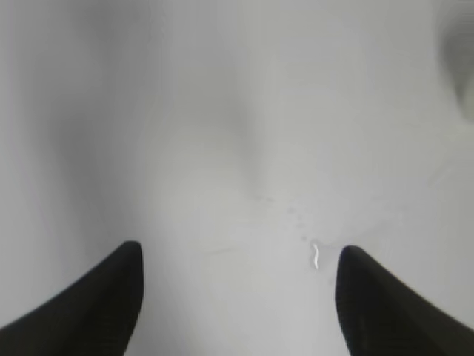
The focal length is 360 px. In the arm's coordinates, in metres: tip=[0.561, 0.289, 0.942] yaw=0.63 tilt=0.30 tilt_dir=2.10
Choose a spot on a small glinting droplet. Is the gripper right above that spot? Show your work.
Small glinting droplet: at (316, 254)
Going straight down, the gripper lands at: (235, 194)
Gap right in the image ≈ 0.062 m
Gap up in the image ≈ -0.046 m
Image right, in the arm's axes = (cos(yaw), sin(yaw)) = (cos(0.63), sin(0.63)) = (0.808, 0.589)
Image up, in the arm's axes = (-sin(yaw), cos(yaw)) = (-0.589, 0.808)
Move = gap right * image right + gap up * image up = 0.062 * (0.808, 0.589) + (-0.046) * (-0.589, 0.808) = (0.077, -0.001) m
New position = tip + move = (0.561, 0.289) + (0.077, -0.001) = (0.638, 0.288) m
Length of the move = sqrt(0.077^2 + (-0.001)^2) = 0.077 m
Lined up (within 0.02 m)? 0.077 >= 0.02, so no
